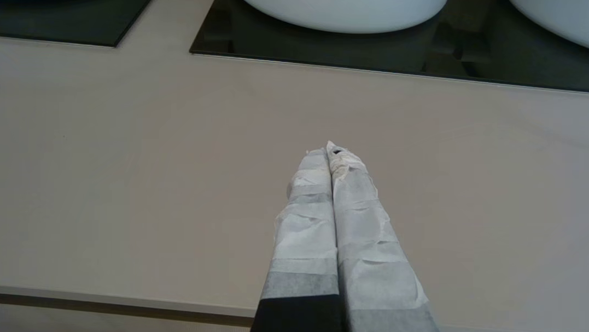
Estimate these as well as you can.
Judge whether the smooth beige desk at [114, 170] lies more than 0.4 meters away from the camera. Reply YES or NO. NO
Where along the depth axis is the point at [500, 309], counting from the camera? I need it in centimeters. 17
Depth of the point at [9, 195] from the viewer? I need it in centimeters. 20
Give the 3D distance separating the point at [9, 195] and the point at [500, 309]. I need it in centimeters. 27
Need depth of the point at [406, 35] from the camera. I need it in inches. 12
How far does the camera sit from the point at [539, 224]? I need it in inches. 8
